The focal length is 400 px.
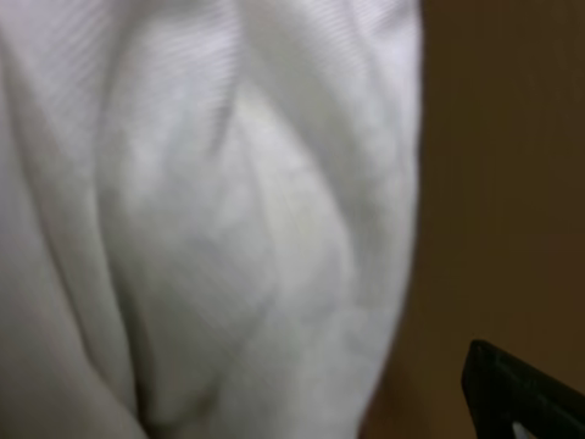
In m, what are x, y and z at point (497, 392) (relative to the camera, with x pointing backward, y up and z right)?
(-0.083, -0.036, 0.043)

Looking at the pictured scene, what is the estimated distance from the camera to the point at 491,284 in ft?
0.75

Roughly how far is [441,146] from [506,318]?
0.10 meters

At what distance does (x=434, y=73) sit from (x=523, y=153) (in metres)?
0.06

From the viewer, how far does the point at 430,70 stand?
8.63 inches

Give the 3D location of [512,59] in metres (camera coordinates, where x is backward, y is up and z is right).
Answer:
(-0.205, 0.082, 0.112)

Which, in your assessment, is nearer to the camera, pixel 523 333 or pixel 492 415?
pixel 492 415

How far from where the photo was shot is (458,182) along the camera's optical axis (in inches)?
8.83

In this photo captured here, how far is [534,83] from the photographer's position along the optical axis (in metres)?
0.20

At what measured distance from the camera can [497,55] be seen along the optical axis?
20.7 centimetres

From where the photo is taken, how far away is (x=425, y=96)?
0.726 feet

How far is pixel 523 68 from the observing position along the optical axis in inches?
8.04

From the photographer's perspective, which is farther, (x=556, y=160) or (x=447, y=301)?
(x=447, y=301)

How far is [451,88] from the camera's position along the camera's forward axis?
218 millimetres

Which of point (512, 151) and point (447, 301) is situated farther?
point (447, 301)

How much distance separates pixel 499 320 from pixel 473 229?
54mm
